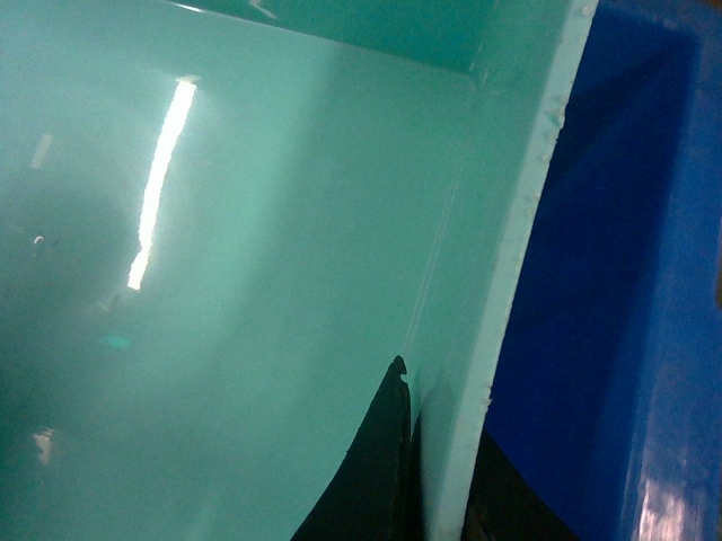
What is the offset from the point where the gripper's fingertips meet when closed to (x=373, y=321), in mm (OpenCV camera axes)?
(-7, -8, 61)

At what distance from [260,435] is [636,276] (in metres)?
0.129

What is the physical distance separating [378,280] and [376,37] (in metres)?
0.090

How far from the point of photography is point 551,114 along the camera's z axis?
2.62 inches

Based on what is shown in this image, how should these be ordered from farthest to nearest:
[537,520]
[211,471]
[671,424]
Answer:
[211,471], [671,424], [537,520]

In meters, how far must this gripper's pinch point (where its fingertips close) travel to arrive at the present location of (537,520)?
0.044

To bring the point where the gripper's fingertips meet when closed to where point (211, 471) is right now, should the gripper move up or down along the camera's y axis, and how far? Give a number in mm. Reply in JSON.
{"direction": "down", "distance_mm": 45}

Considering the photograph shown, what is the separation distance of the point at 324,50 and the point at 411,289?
0.099 meters

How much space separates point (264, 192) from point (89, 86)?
0.084m

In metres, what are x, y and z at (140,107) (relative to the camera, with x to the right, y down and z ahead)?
(-0.088, -0.068, 0.175)

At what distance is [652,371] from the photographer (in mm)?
100

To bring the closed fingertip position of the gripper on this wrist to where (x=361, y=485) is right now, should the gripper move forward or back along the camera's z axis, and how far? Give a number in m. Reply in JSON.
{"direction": "back", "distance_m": 0.036}

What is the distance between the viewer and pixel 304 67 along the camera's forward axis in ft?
0.570

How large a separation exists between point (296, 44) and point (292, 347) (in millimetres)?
117

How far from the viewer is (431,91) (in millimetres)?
170

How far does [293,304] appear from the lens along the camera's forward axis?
16.6 cm

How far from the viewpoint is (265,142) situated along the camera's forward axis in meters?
0.172

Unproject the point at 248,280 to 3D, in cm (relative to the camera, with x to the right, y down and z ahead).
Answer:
(-4.4, 0.0, 16.7)

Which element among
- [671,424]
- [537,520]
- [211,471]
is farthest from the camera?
[211,471]

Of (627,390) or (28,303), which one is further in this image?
(28,303)

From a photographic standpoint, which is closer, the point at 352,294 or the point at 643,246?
the point at 643,246

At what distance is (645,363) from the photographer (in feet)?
0.330

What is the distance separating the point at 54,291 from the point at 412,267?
13.7 cm

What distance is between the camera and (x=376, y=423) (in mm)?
77

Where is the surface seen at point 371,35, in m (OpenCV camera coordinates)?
(0.002, -0.091, 0.166)

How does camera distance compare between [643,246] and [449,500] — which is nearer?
[449,500]

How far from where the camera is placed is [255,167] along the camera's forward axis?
171 mm
